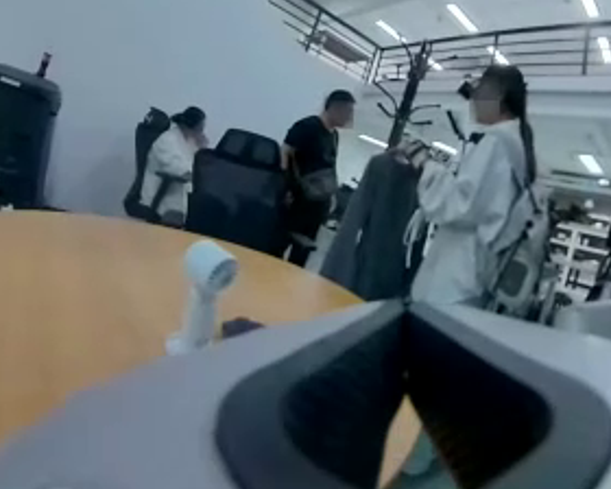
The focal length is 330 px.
The surface at 212,125 is it farther from camera than the surface at 481,175? Return a boolean. true
The surface at 315,33 is it farther from camera than the surface at 121,18? Return a boolean. true
Given 5 meters, is the surface at 142,60 nearer the camera than that? Return a boolean. true
